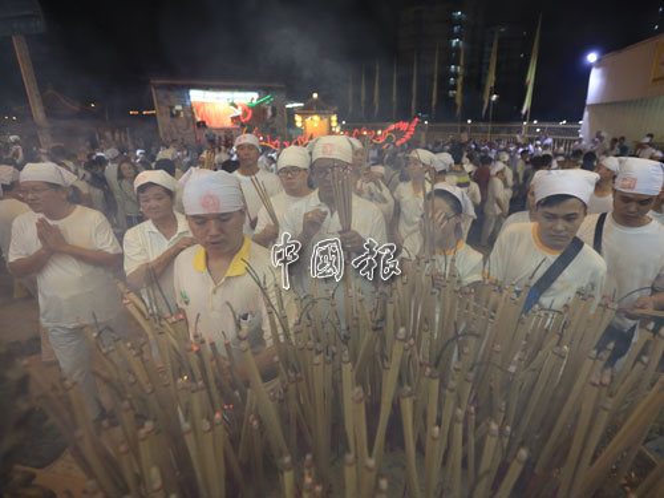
The estimated depth of the white cap on head seen at 565,183 from the camera is 1.85 meters.
When the white t-shirt seen at 69,272 and the spot at 1,383 are compared by camera distance, the farther is the white t-shirt seen at 69,272.
Looking through the camera, the man wearing eyeglasses seen at 67,268 is about 2.24 meters away.
From the viewpoint of this photo, the spot at 584,258 is 1.90 meters away.
